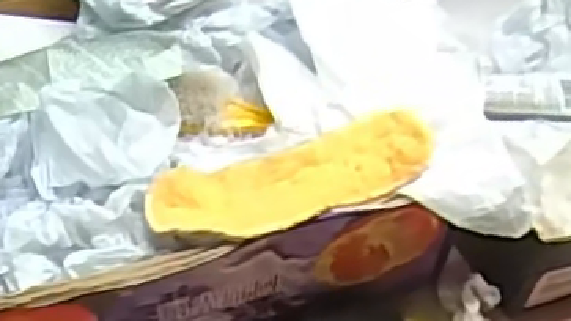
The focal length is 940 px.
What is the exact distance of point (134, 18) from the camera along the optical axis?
69.7 centimetres

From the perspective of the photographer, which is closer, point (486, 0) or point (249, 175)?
point (249, 175)

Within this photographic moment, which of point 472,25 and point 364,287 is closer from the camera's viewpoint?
point 364,287

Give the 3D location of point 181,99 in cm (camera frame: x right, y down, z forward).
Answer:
(-7.7, -4.5, 69.2)

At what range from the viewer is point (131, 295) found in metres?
0.627

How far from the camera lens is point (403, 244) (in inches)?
28.15

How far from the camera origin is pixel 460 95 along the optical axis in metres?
0.685

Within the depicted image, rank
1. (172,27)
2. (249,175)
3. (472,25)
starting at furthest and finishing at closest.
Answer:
(472,25)
(172,27)
(249,175)

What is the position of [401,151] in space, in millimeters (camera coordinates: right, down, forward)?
(79, -5, 663)

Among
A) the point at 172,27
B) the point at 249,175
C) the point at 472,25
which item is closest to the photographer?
the point at 249,175

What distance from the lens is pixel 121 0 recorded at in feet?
2.278

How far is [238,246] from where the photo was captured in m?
0.616

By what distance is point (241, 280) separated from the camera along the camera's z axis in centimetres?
66.2

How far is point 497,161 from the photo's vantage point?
651mm

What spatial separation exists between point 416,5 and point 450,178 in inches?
6.12

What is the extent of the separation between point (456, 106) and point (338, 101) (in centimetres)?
8.2

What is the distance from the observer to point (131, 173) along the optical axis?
0.635 metres

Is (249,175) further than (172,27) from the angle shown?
No

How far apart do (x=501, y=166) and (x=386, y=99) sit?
9.4cm

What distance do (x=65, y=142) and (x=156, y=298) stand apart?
0.417ft

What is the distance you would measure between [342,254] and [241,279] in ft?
0.258

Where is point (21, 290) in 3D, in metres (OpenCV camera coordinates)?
(-0.170, 0.083, 0.584)

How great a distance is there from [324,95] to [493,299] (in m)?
0.199
